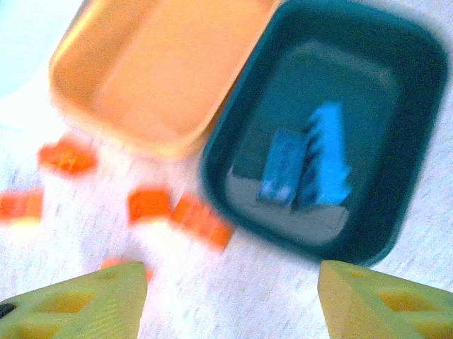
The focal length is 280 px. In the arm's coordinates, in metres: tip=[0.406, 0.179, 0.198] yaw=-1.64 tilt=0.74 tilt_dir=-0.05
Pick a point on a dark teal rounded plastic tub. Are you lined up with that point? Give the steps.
Dark teal rounded plastic tub: pixel (425, 85)
Spot straight below the gripper: (234, 260)
Gap right in the picture ≈ 0.182 m
Gap up in the picture ≈ 0.158 m
Picture right, in the arm's axes = (cos(yaw), sin(yaw)) = (cos(-1.64), sin(-1.64)) = (-0.069, -0.998)
Picture up, in the arm's axes = (-sin(yaw), cos(yaw)) = (0.998, -0.069)
Move = gap right × picture right + gap up × picture up = 0.182 × (-0.069, -0.998) + 0.158 × (0.998, -0.069) = (0.145, -0.193) m
Target = tip + move = (0.406, 0.179) + (0.145, -0.193) = (0.551, -0.014) m
Distance to move = √(0.145² + (-0.193)²) = 0.241 m
Lined up (within 0.02 m)? 0.241 ≥ 0.02, so no
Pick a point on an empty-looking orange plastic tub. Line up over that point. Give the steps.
Empty-looking orange plastic tub: pixel (141, 78)
Spot straight below the gripper: (234, 260)
Gap right in the picture ≈ -0.103 m
Gap up in the picture ≈ 0.198 m
Picture right, in the arm's axes = (cos(yaw), sin(yaw)) = (cos(-1.64), sin(-1.64)) = (-0.069, -0.998)
Picture up, in the arm's axes = (-sin(yaw), cos(yaw)) = (0.998, -0.069)
Move = gap right × picture right + gap up × picture up = -0.103 × (-0.069, -0.998) + 0.198 × (0.998, -0.069) = (0.205, 0.089) m
Target = tip + move = (0.406, 0.179) + (0.205, 0.089) = (0.611, 0.268) m
Distance to move = √(0.205² + 0.089²) = 0.223 m
Lined up before moving (within 0.02 m)? 0.223 ≥ 0.02, so no
